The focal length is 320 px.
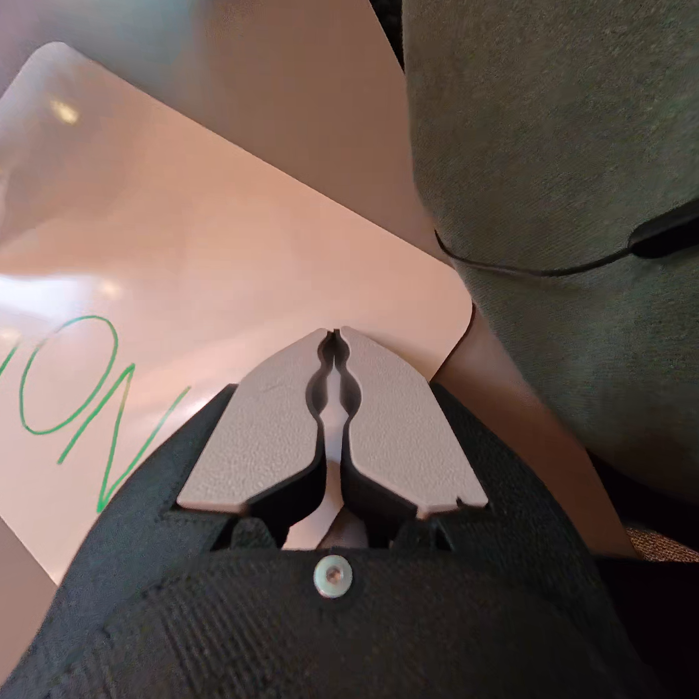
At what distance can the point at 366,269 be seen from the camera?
152 millimetres

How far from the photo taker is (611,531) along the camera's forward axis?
0.123 metres

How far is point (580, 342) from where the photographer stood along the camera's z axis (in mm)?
105

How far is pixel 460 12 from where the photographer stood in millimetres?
90

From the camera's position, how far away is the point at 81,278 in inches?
6.88

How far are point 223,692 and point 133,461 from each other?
0.491 ft

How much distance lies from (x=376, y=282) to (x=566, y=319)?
0.246 ft

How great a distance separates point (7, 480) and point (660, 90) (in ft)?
0.951

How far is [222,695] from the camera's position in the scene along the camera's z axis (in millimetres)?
38

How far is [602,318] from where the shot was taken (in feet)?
0.315

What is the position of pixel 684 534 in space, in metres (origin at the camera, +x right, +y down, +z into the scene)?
(0.118, 0.065, 0.118)

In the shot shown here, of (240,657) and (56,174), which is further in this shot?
(56,174)

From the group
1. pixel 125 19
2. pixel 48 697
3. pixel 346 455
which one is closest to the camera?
pixel 48 697

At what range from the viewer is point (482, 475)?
0.071 meters

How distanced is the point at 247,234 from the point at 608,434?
172 mm

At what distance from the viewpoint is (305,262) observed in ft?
0.514

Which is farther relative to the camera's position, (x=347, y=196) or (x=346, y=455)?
(x=347, y=196)

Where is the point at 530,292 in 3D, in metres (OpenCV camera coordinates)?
(0.062, -0.020, 0.114)

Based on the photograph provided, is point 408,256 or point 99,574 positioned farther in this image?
point 408,256

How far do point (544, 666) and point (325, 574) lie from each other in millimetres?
31

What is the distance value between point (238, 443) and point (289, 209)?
0.127 m

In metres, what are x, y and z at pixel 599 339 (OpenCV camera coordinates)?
(0.074, -0.003, 0.100)

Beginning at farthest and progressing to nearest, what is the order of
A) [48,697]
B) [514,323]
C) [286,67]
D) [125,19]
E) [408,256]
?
[125,19] > [286,67] > [408,256] > [514,323] > [48,697]
